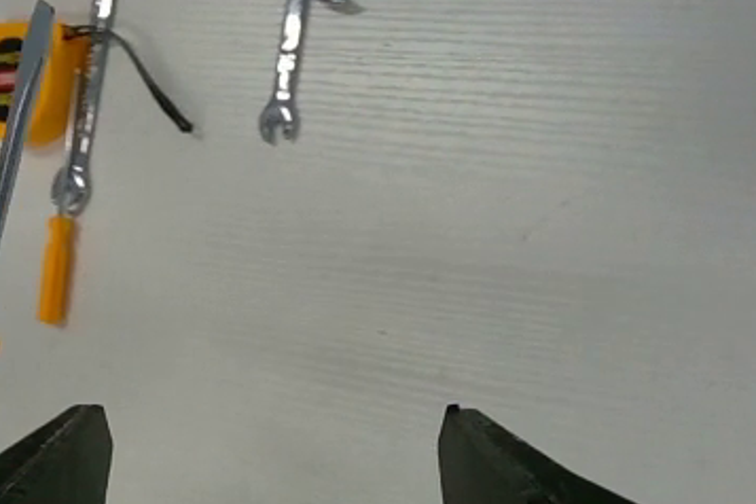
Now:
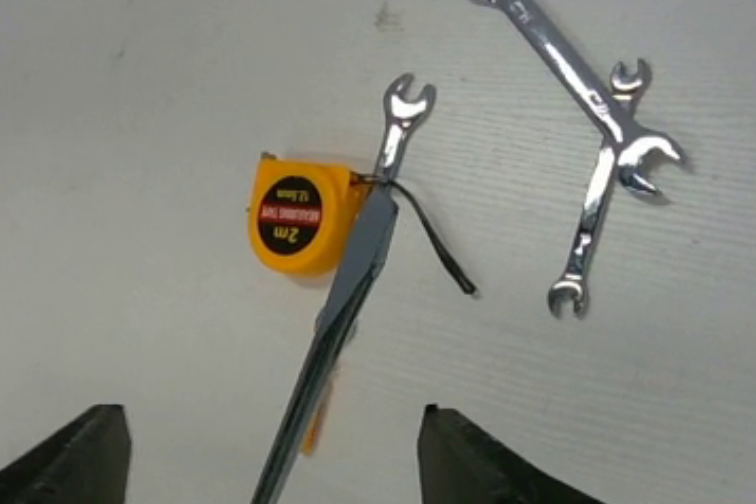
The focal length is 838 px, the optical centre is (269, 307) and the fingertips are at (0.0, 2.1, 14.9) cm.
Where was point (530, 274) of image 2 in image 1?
[242, 103]
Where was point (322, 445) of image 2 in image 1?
[73, 317]
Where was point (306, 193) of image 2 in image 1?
[21, 54]
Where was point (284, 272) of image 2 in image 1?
[8, 139]
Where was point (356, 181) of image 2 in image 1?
[71, 34]
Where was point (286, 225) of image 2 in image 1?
[6, 91]
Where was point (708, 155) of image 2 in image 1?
out of view
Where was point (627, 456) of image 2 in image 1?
[347, 270]
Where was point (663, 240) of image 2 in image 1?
[358, 48]
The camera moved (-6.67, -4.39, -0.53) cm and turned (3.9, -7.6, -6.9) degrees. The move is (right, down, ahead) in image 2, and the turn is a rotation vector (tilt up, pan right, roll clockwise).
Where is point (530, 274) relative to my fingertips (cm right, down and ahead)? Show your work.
In image 1: (242, 103)
Lens distortion: small
Corrected for the turn = (242, 103) rotated by (-3.9, 7.6, 6.9) degrees = (374, 166)
Parallax in x = 374 - 530 = -156 px
Pixels from centre = 374 - 269 = 105 px
Depth = (focal length · move right - pixels from centre · move ahead) / parallax = (838 · (-6.67) - 105 · (-0.53)) / (-156) = (-5589.46 - (-55.65)) / (-156) = -5533.81 / (-156) = 35.5 cm
Right of the camera = (x - centre x) · depth / focal length = (530 - 269) · 35.5 / 838 = 11.1 cm
Down from the camera = (y - centre y) · depth / focal length = (274 - 307) · 35.5 / 838 = -1.4 cm
Offset = (right, down, depth) - fingertips = (11.1, -1.4, 35.5) - (0.0, 2.1, 14.9) = (11.1, -3.5, 20.6) cm
Between the fingers? no
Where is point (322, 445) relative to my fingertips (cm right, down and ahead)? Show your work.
In image 1: (73, 317)
Lens distortion: small
Corrected for the turn = (73, 317) rotated by (-3.9, 7.6, 6.9) degrees = (184, 357)
Parallax in x = 184 - 322 = -138 px
Pixels from centre = 184 - 269 = -85 px
Depth = (focal length · move right - pixels from centre · move ahead) / parallax = (838 · (-6.67) - (-85) · (-0.53)) / (-138) = (-5589.46 - 45.05) / (-138) = -5634.51 / (-138) = 40.8 cm
Right of the camera = (x - centre x) · depth / focal length = (322 - 269) · 40.8 / 838 = 2.6 cm
Down from the camera = (y - centre y) · depth / focal length = (445 - 307) · 40.8 / 838 = 6.7 cm
Offset = (right, down, depth) - fingertips = (2.6, 6.7, 40.8) - (0.0, 2.1, 14.9) = (2.6, 4.6, 25.9) cm
Between the fingers? no
